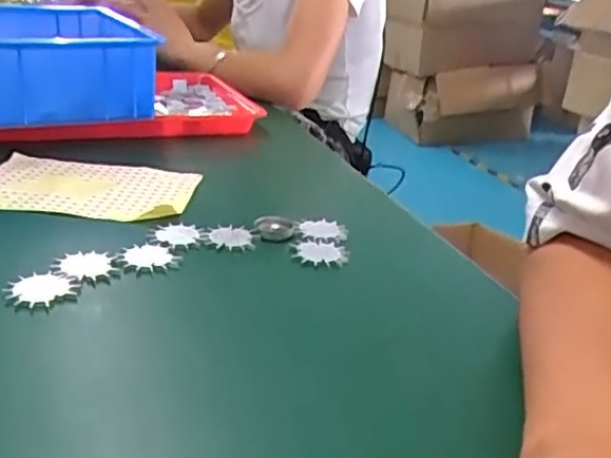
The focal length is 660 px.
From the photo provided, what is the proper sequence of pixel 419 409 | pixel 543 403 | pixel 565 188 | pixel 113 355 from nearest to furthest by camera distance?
1. pixel 543 403
2. pixel 565 188
3. pixel 113 355
4. pixel 419 409

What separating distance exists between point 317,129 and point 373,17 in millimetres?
214

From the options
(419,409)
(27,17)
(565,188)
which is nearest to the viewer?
(565,188)

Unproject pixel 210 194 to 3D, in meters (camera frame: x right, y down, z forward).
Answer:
(-0.092, -0.033, 0.635)

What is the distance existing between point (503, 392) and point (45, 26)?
2.600 feet

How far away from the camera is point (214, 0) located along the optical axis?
1.16m

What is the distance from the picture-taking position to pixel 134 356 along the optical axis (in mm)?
456

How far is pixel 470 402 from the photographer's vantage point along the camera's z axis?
3.094 feet

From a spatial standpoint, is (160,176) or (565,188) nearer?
(565,188)

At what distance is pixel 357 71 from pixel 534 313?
2.764ft

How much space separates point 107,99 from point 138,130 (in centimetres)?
5.7

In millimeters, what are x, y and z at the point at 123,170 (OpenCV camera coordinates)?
(-169, -55, 605)

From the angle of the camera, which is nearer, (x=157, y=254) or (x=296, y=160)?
(x=157, y=254)

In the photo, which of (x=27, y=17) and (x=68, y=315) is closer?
(x=68, y=315)

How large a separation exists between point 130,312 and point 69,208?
0.448ft

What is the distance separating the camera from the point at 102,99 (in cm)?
71.0

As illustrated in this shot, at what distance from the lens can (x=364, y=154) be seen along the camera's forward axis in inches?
51.47

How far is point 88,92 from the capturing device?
688 mm

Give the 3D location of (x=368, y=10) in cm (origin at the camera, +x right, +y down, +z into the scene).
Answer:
(10.5, -36.5, 110.1)

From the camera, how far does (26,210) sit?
51.6cm

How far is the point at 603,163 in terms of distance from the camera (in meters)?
0.36

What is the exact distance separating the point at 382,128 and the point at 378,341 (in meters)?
2.16

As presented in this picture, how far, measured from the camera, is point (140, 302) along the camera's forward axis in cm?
43.8
